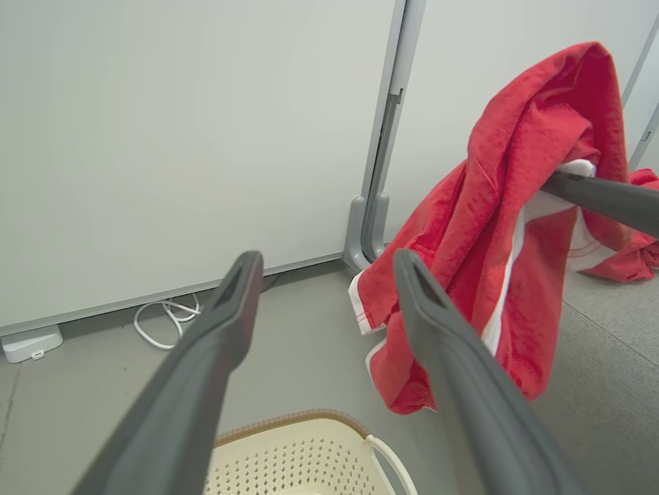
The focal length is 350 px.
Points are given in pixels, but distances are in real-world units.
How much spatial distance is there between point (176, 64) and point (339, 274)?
2.098ft

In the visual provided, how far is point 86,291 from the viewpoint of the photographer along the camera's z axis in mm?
657

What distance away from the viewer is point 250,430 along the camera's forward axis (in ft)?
1.389

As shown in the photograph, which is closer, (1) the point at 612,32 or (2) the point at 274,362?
(2) the point at 274,362

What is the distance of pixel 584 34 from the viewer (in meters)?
0.941

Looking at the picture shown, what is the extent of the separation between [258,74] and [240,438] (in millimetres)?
569

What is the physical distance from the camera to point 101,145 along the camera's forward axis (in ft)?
1.801

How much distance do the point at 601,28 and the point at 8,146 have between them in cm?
146.8

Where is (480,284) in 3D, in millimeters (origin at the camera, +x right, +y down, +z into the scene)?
(83, 20, 188)

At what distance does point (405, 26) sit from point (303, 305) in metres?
0.666

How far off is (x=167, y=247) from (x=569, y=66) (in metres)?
0.694

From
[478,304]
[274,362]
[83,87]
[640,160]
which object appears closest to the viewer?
[478,304]

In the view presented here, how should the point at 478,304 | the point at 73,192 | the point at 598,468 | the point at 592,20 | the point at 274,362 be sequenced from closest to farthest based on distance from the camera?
the point at 478,304, the point at 598,468, the point at 73,192, the point at 274,362, the point at 592,20

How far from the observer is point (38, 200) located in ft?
1.785

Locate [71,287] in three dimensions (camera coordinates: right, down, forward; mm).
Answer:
(-472, 74, 640)

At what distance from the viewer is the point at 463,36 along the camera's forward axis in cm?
76.6

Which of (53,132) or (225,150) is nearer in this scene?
(53,132)

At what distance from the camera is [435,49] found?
753 mm

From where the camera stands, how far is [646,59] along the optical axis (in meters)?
1.121

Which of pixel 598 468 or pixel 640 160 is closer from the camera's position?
pixel 598 468

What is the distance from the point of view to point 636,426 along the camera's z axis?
336 mm

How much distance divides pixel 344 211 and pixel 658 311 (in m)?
0.626

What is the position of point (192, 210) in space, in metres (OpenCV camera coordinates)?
(-0.265, -0.071, 0.680)
